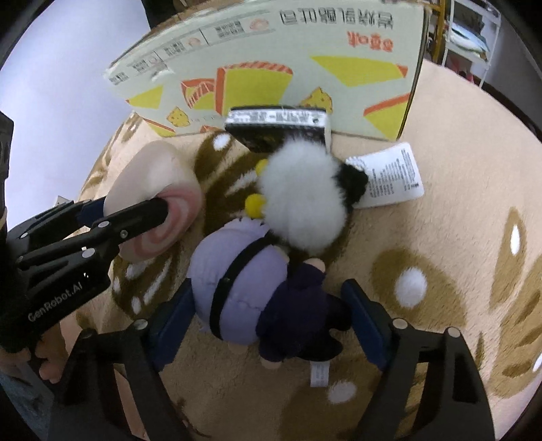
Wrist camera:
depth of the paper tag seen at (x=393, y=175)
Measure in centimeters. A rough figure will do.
about 12 cm
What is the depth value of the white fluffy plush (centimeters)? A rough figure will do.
about 10 cm
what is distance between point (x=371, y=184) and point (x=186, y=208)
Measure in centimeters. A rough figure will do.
about 13 cm
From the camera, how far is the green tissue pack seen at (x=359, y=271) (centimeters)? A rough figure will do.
not in view
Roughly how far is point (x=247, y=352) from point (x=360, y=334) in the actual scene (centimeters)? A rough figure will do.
about 8 cm
